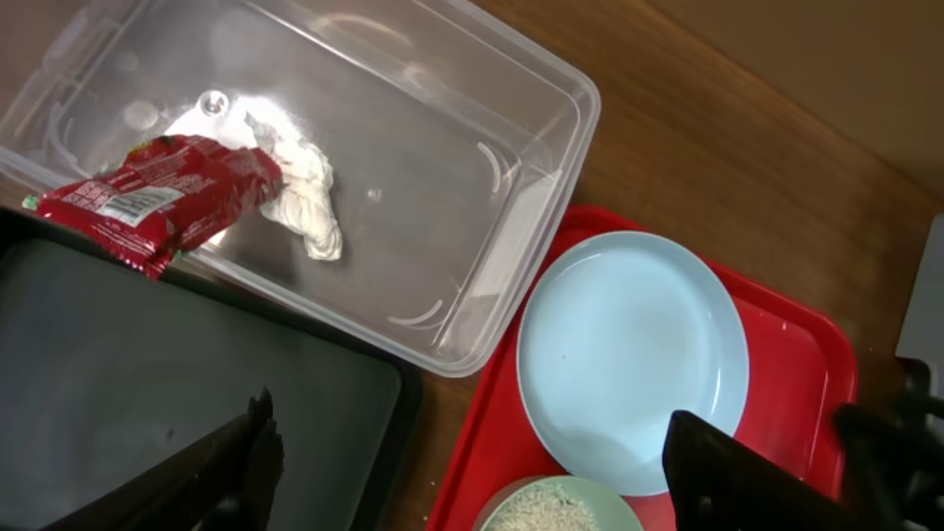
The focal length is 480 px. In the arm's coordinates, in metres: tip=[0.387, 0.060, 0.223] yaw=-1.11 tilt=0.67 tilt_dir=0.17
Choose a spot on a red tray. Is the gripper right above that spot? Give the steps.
Red tray: pixel (804, 373)
Going straight down, the gripper lands at: (392, 379)
Offset right in the image ~ 0.338 m
Offset up in the image ~ 0.002 m
Image right, in the arm's axes = (cos(yaw), sin(yaw)) = (cos(-1.11), sin(-1.11)) = (0.445, -0.896)
Image up, in the arm's axes = (-sin(yaw), cos(yaw)) = (0.896, 0.445)
Move = offset right * image right + offset up * image up = 0.338 * (0.445, -0.896) + 0.002 * (0.896, 0.445) = (0.152, -0.302) m
New position = tip + move = (0.387, 0.060) + (0.152, -0.302) = (0.539, -0.242) m
Distance to move = sqrt(0.152**2 + (-0.302)**2) = 0.338 m
Lined up (within 0.02 m)? 0.338 >= 0.02, so no
